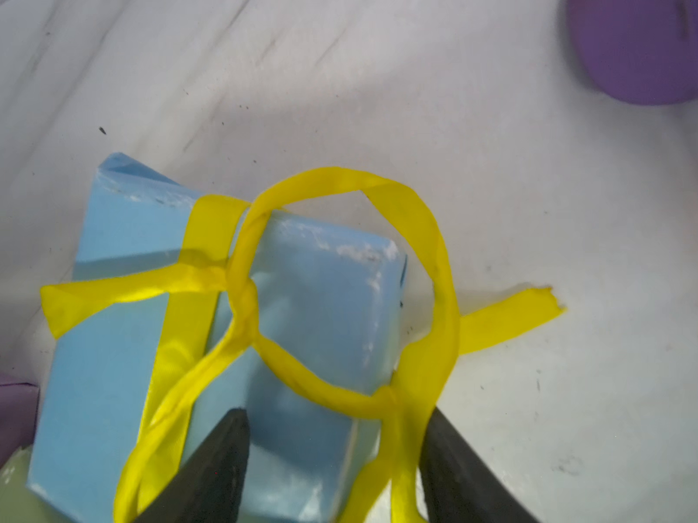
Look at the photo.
Prompt: If a grasp were aimed at the exact centre of this view, on which side of the gripper would the purple trowel at (661, 51) be, left or right?
Response: right

Prompt: After mirroring the image left-to-right, would the purple trowel at (661, 51) sit to the left or right of the yellow ribbon at (402, 404)?
Response: left

Prompt: Does a band rising from the image's bottom edge touch the purple trowel at (661, 51) before it touches the yellow ribbon at (402, 404)?
Response: no

